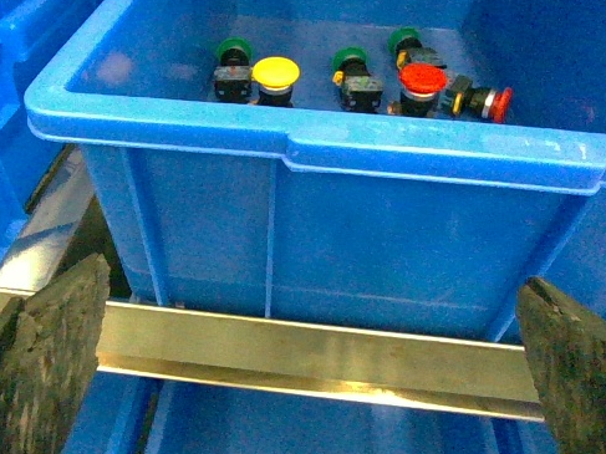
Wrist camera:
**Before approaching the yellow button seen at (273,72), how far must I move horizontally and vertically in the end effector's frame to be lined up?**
left by 0.2cm; down by 7.8cm

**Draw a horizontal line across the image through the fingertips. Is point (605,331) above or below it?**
below

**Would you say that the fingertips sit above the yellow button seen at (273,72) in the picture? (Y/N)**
N

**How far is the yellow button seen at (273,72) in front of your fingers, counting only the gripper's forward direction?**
34.8cm

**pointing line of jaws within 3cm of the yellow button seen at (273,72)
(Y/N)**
N

